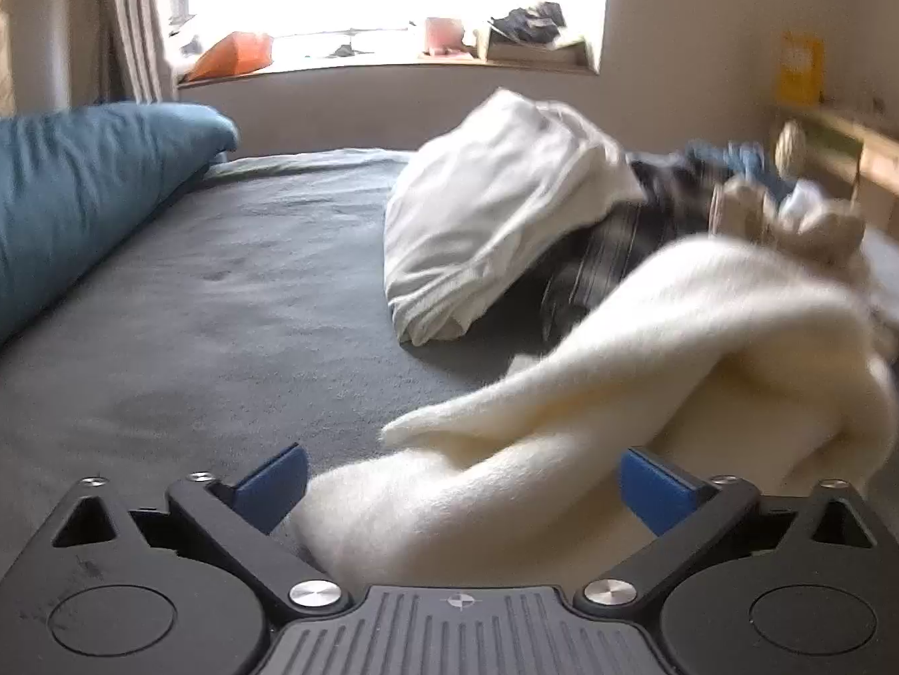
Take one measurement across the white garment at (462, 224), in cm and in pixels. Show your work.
Real size ≈ 25.7 cm
Edge pixels: (384, 283), (595, 126)
Size in the image = sqrt((595 - 384)^2 + (283 - 126)^2) = 263 px
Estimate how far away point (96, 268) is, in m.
0.527
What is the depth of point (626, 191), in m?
0.370
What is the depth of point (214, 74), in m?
1.406
